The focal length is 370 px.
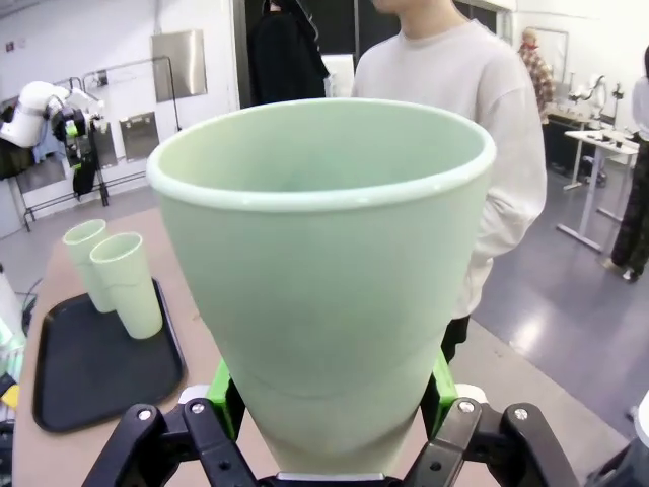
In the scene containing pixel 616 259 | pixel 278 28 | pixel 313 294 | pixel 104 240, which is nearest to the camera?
pixel 313 294

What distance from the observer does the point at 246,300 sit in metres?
0.067

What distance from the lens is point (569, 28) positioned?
3.946 meters

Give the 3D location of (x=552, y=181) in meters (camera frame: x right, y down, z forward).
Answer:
(2.799, -0.941, 3.913)

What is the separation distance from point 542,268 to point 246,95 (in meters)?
3.643

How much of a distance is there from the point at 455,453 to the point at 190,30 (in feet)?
14.431

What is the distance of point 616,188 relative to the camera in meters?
3.663

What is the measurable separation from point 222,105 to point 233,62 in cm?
52.9

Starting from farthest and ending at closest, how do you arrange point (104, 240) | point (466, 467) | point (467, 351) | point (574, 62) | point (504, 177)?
point (574, 62) → point (467, 351) → point (504, 177) → point (104, 240) → point (466, 467)

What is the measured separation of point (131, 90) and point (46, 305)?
3.602 meters

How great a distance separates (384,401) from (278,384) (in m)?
0.029

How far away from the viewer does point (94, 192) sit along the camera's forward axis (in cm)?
352.0

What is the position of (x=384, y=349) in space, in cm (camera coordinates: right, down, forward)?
(1.2, 2.0, 7.6)

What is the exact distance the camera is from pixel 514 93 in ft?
1.563

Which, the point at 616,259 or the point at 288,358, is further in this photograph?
the point at 616,259

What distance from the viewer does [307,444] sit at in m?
0.104

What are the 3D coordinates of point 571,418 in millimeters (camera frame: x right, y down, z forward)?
(1081, 712, 1260)

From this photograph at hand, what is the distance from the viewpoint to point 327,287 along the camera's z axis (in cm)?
6.3

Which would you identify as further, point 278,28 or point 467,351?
point 278,28

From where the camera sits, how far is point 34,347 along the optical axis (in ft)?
1.672

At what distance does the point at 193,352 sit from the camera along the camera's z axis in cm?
52.4

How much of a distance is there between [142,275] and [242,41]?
4153 mm

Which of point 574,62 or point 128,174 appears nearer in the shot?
point 128,174
